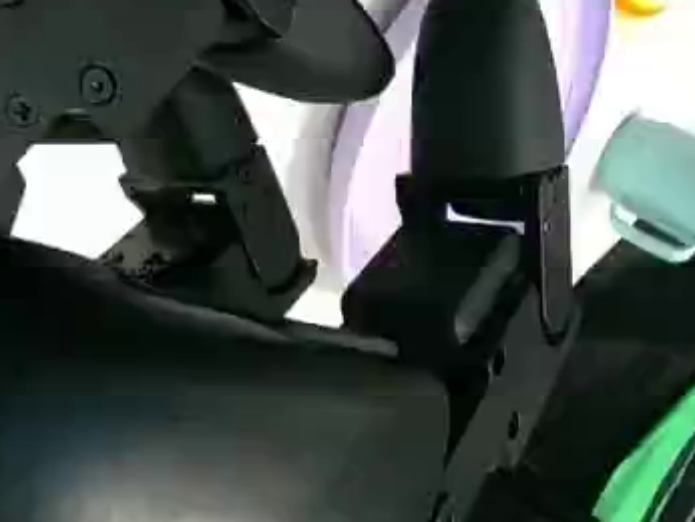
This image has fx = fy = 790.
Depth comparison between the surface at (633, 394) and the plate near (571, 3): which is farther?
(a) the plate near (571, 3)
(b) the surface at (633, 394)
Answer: b
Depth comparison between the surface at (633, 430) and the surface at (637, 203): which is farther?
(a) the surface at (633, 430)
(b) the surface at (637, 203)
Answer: a
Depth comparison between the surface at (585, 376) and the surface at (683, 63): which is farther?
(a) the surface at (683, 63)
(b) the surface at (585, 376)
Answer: b
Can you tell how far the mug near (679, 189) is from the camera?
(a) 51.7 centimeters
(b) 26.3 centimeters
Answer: a
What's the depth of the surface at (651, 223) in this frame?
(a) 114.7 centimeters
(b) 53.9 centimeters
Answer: b
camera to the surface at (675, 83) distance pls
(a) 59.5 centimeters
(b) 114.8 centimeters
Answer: a
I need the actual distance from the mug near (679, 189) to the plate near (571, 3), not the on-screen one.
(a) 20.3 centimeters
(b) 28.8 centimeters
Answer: a
